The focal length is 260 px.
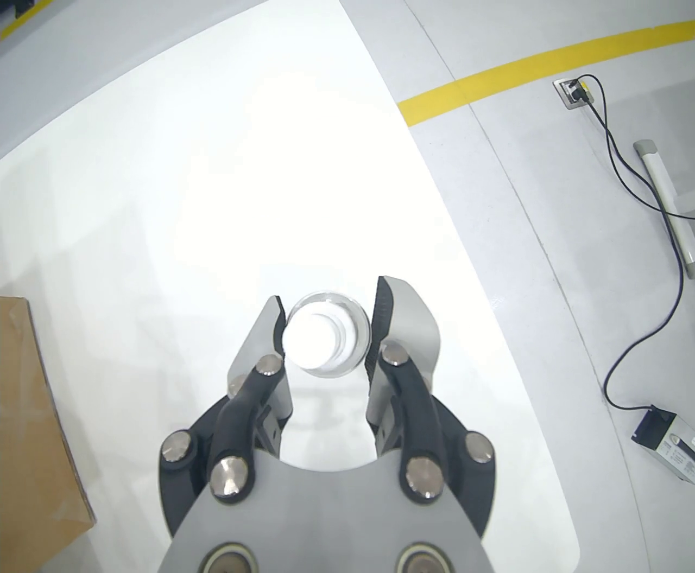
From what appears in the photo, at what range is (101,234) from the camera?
23.8 cm

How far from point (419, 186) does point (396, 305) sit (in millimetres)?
151

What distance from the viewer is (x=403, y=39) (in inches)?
36.63

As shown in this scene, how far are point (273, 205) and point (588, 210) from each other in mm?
1024

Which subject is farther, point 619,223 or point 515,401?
point 619,223

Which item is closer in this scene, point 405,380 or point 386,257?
point 405,380

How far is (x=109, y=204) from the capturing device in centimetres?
23.9

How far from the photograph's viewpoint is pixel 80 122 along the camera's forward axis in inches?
9.83

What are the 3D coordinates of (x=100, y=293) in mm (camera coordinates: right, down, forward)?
(-219, 14, 234)

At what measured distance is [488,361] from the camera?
0.666ft

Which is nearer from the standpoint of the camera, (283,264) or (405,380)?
(405,380)

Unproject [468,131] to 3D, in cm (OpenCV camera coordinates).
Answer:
(43.5, -49.2, 85.6)

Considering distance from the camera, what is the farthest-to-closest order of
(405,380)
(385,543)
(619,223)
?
(619,223) > (405,380) > (385,543)

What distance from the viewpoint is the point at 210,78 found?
238 millimetres

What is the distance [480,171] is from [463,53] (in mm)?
471

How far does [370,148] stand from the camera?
22.2 cm

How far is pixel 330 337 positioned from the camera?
0.09 meters

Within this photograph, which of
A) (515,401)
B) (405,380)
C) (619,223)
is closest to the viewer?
(405,380)

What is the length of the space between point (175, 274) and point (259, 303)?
8.1cm

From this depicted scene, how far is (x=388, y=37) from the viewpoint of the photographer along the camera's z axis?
0.94 metres

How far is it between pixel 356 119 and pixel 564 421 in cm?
99.3

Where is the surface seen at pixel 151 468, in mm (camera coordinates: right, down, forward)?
(-162, 164, 216)

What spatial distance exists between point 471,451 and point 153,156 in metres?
0.31
